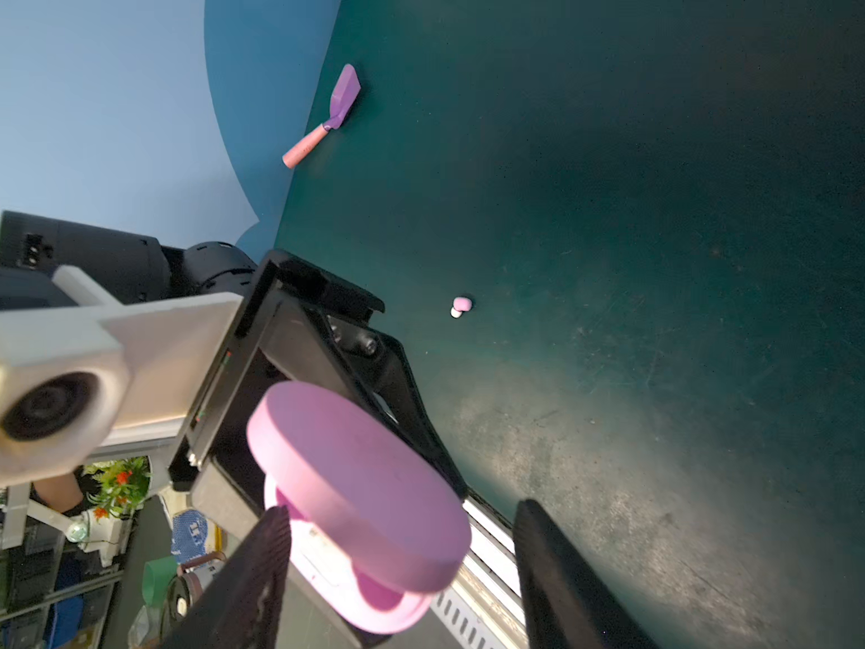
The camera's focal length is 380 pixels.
Is the gap between the fingertips and the pink charging case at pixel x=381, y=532 smaller than 1.4 cm? True or false?
Answer: false
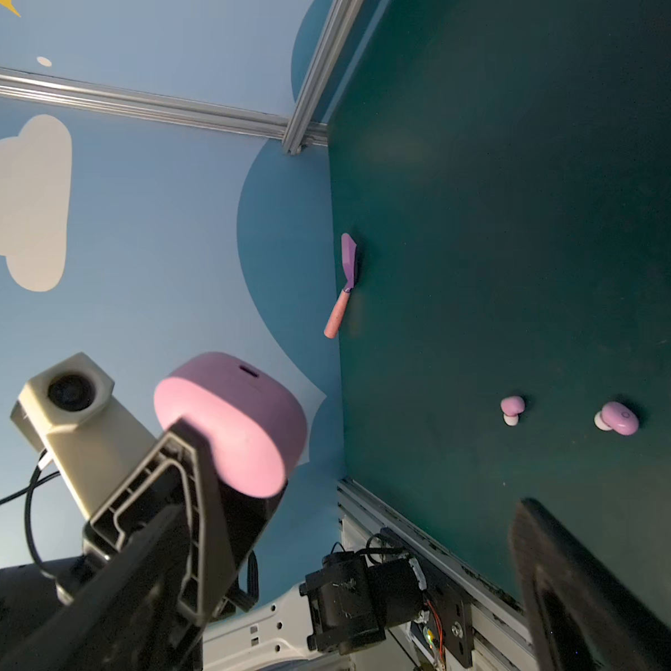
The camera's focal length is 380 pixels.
Is the gap between the fingertips and the pink charging case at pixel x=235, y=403 smaller than 3 cm? True or false?
Answer: false
